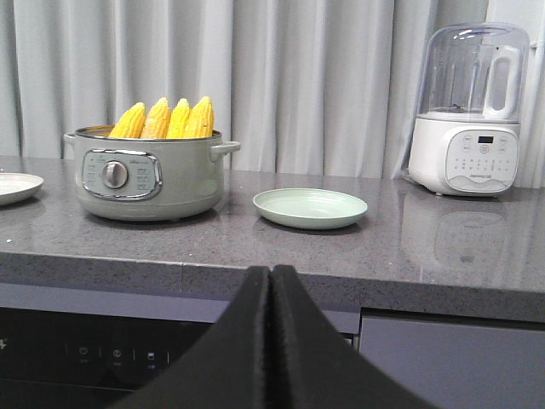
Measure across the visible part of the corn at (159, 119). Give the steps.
Real size: about 4.1 cm
Edge pixels: (147, 116), (168, 122)
Size in the image = sqrt((168 - 147)^2 + (122 - 116)^2) = 22 px
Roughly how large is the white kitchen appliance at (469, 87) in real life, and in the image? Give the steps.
Real size: about 35.7 cm
Edge pixels: (459, 195), (476, 23)
Size in the image = sqrt((476 - 459)^2 + (195 - 23)^2) = 173 px
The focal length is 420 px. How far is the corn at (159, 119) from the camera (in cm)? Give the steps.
Distance = focal length * real size / size in the image = 420 * 4.1 / 22 = 78.3 cm
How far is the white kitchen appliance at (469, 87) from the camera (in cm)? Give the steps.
Distance = focal length * real size / size in the image = 420 * 35.7 / 173 = 86.7 cm
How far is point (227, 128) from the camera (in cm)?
110.6
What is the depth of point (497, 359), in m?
0.527
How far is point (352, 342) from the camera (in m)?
0.546
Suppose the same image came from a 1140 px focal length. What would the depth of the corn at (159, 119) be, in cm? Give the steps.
Distance = focal length * real size / size in the image = 1140 * 4.1 / 22 = 212.5 cm
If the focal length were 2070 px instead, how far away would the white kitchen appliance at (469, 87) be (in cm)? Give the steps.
Distance = focal length * real size / size in the image = 2070 * 35.7 / 173 = 427.2 cm
